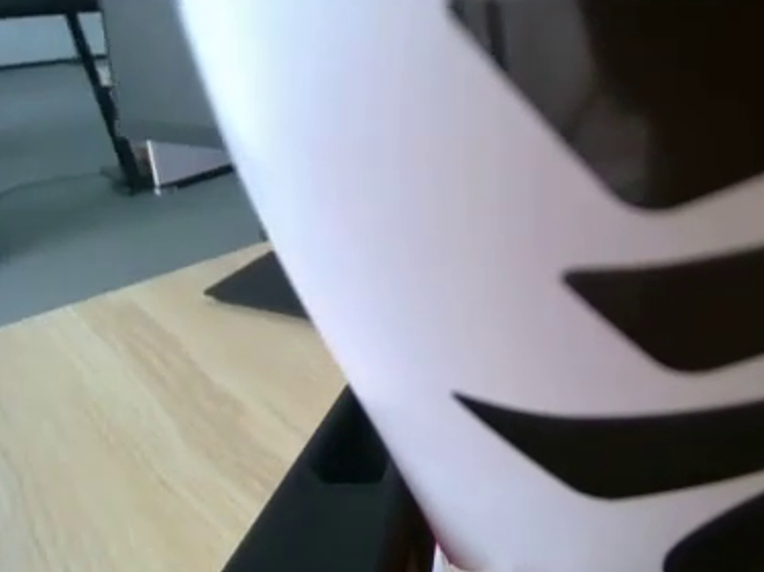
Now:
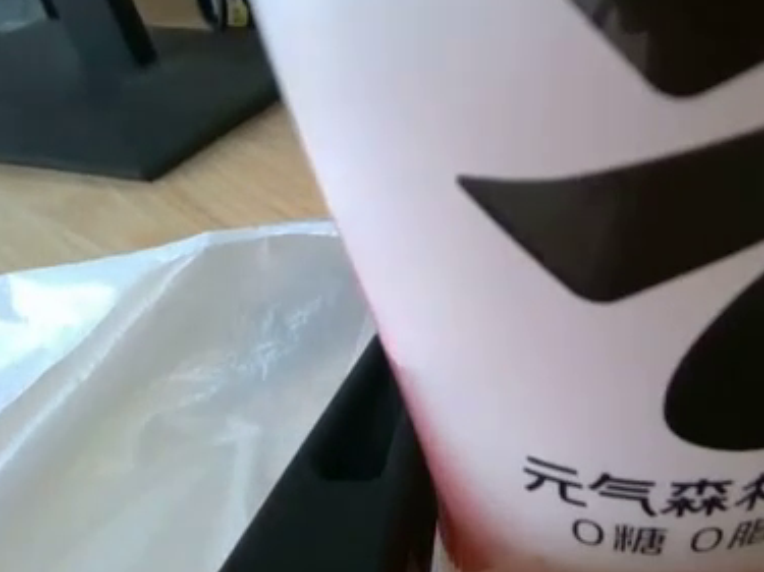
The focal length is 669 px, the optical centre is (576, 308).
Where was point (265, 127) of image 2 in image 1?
hidden
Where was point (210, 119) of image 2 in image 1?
hidden
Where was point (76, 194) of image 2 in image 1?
hidden
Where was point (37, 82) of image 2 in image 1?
hidden
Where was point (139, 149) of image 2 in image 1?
hidden
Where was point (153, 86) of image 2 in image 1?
hidden
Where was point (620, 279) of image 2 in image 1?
moved
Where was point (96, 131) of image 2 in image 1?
hidden
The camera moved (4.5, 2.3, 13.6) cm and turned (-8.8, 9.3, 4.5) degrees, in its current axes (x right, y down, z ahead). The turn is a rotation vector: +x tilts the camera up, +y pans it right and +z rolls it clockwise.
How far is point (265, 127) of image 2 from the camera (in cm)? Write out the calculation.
Match in image 1: hidden, so can't triangulate
Depth by eye ≈ 35.8 cm
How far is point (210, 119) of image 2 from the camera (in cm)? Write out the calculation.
Match in image 1: hidden, so can't triangulate
Depth by eye ≈ 34.4 cm
